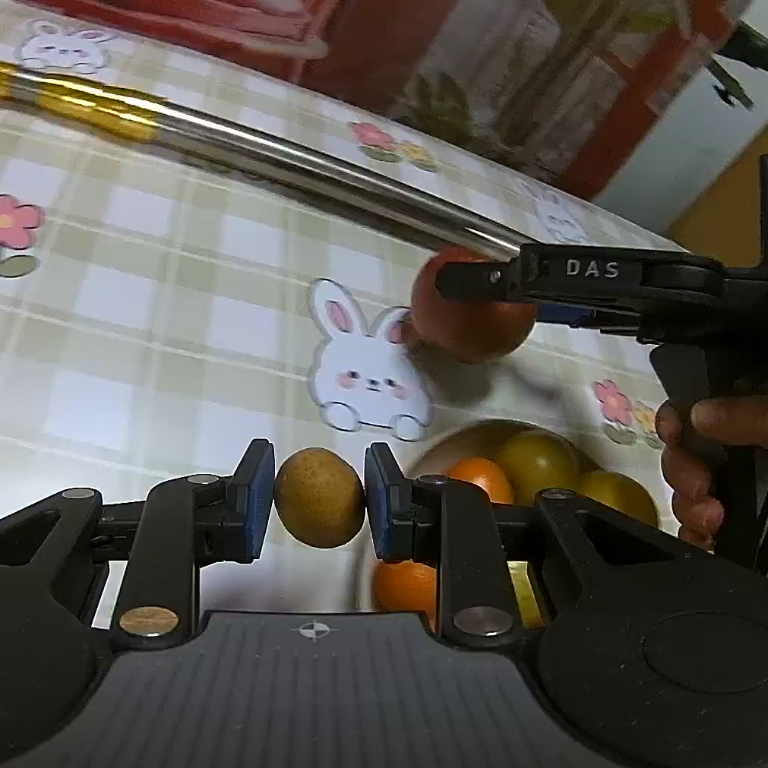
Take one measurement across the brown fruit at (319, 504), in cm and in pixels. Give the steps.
Real span ≈ 2.5 cm
Opposite edges: (319, 448), (319, 547)
Span in pixels = 547 − 448 = 99 px
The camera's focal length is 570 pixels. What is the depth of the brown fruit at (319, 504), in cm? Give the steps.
Distance = focal length × real span ÷ span in pixels = 570 × 2.5 ÷ 99 = 14.4 cm
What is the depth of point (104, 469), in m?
0.211
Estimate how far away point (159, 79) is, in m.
0.384
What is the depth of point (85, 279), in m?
0.259
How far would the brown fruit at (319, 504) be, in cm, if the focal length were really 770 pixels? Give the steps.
Distance = focal length × real span ÷ span in pixels = 770 × 2.5 ÷ 99 = 19.4 cm
